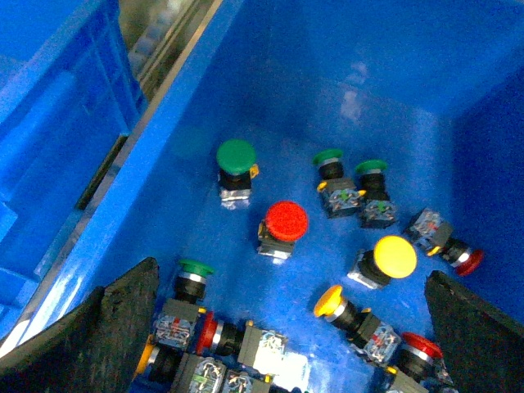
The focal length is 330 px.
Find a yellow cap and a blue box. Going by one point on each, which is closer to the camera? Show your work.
Yellow cap: at (395, 257), depth: about 28.8 cm
Blue box: at (379, 75), depth: about 45.0 cm
Compare the depths: 28.8 < 45.0
Closer to the camera: yellow cap
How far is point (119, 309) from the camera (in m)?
0.078
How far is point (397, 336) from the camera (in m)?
0.299
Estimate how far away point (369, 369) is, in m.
0.306
